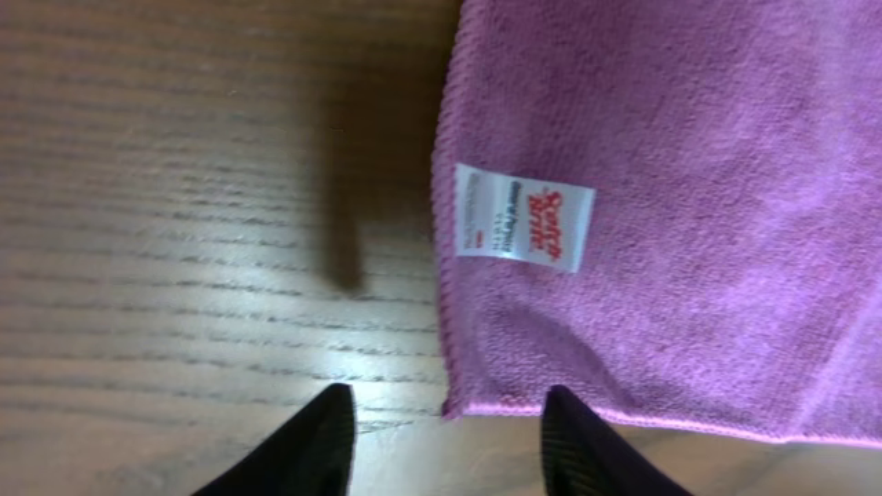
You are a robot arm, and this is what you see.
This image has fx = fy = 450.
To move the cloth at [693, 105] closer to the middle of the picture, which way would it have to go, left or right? left
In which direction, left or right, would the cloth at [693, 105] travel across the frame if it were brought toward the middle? left
